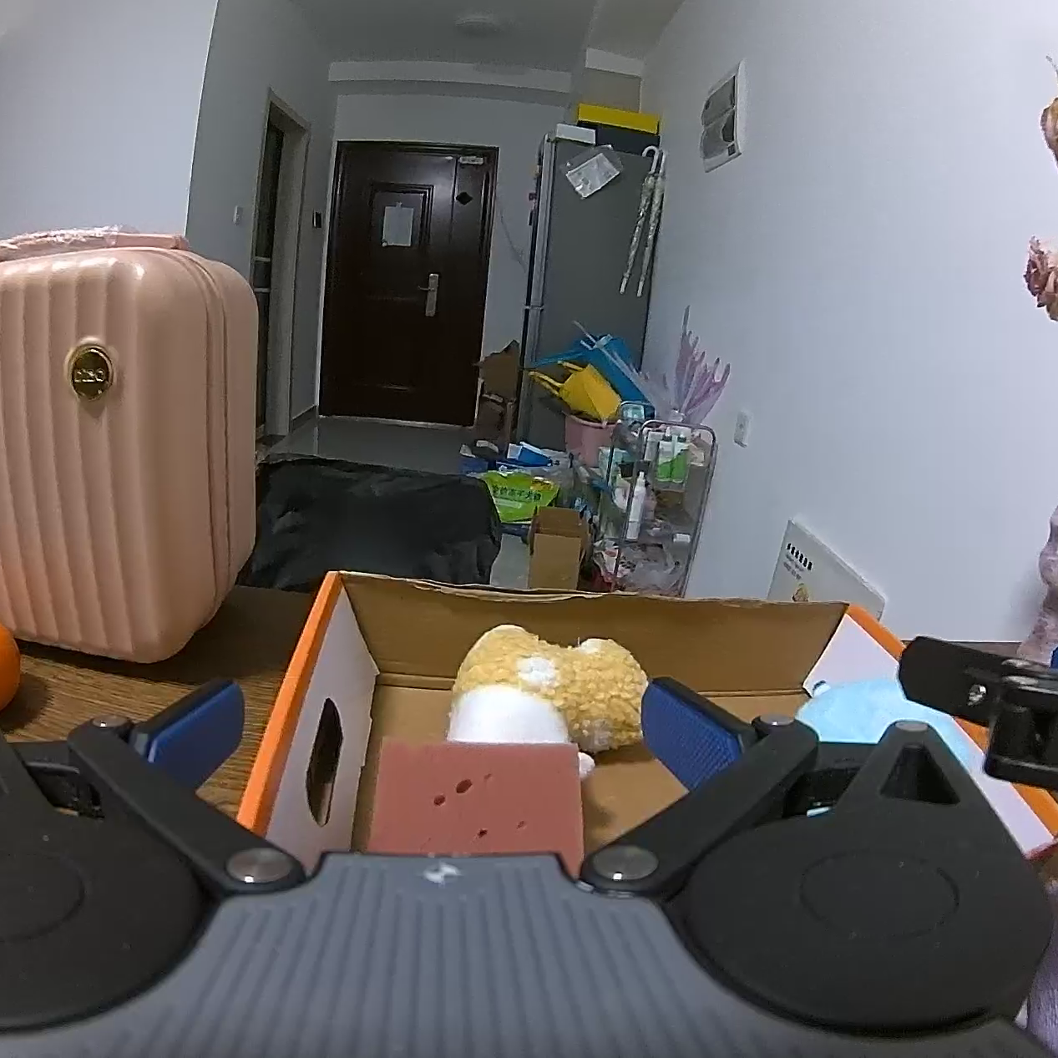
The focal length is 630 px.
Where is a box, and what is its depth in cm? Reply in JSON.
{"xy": [556, 539], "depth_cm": 199.5}
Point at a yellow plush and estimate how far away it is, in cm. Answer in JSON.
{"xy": [594, 682], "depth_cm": 28.6}
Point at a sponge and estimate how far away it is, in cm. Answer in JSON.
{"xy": [449, 796], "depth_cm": 19.5}
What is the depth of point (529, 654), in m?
0.291
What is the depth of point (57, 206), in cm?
210.5
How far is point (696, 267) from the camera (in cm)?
200.4
